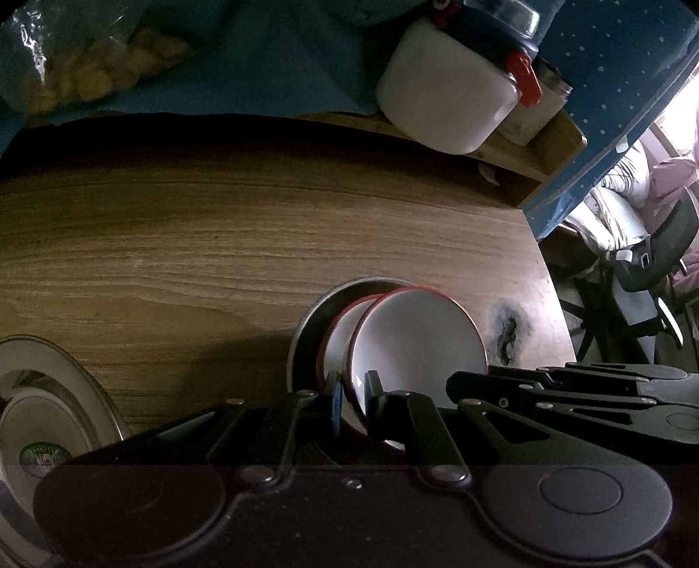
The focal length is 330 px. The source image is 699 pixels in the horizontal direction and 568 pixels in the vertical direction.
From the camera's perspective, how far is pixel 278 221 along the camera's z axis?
0.820 feet

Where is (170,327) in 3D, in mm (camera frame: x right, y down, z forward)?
(-121, 19, 189)

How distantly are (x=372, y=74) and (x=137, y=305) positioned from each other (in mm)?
258

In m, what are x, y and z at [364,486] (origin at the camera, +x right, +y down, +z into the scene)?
(0.002, 0.036, 0.055)

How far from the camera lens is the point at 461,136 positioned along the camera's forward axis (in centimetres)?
23.3

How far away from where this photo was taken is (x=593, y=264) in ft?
3.881

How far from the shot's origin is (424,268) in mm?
279

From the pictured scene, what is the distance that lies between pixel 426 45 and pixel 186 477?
26.8cm

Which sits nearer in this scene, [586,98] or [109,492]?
[109,492]

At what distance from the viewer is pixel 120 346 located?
171 millimetres

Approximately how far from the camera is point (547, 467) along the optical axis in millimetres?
54

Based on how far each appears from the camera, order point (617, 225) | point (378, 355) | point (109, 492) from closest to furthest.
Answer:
point (109, 492)
point (378, 355)
point (617, 225)

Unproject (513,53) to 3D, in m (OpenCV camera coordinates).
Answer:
(0.109, -0.168, 0.158)

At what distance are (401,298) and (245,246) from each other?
130 millimetres

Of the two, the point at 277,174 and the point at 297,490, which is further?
the point at 277,174

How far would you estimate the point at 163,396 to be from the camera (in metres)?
0.171

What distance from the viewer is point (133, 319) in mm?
182

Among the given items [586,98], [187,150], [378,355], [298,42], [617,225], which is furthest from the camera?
[617,225]

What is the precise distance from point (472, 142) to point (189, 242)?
240 millimetres

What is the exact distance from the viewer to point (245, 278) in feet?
0.727

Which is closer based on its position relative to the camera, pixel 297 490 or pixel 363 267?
pixel 297 490

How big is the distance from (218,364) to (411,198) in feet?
0.764

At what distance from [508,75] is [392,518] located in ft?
0.855
